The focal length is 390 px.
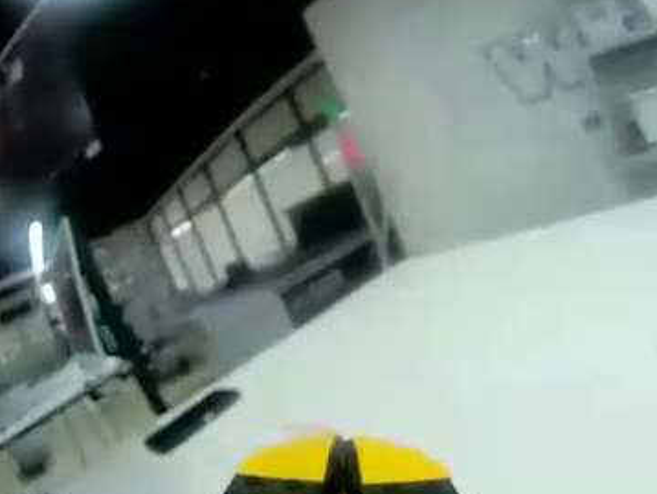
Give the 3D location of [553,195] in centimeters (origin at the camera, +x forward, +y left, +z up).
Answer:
(214.4, -140.7, 33.2)

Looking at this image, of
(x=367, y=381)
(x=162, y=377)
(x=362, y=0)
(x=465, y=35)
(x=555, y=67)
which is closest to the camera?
(x=367, y=381)

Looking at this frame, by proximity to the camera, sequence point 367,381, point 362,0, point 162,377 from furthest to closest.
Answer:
point 162,377 → point 362,0 → point 367,381

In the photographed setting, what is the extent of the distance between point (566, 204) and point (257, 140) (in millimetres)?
3317

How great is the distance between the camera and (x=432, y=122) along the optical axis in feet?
8.067

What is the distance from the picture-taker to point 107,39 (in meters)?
2.143

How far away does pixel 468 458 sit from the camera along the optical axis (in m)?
0.257

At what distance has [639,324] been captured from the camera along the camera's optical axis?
296 mm

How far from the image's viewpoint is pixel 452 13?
2.185 metres

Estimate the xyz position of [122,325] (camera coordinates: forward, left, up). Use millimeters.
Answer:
(693, 415, -156)

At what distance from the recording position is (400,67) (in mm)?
2456

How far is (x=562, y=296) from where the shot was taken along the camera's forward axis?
0.449 m

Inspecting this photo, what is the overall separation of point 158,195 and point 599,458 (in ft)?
19.603

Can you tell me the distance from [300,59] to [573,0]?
104.57 inches

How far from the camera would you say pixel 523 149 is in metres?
2.203

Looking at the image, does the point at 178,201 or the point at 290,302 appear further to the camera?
the point at 178,201

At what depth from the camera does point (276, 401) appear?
51.4 centimetres

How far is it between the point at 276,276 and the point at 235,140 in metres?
2.718

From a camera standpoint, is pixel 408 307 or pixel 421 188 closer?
pixel 408 307

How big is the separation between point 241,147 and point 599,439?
181.96 inches

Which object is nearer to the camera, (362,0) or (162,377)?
(362,0)

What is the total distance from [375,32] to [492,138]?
1.117 m

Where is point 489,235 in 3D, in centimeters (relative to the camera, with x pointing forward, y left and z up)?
(243.3, -106.4, 7.8)
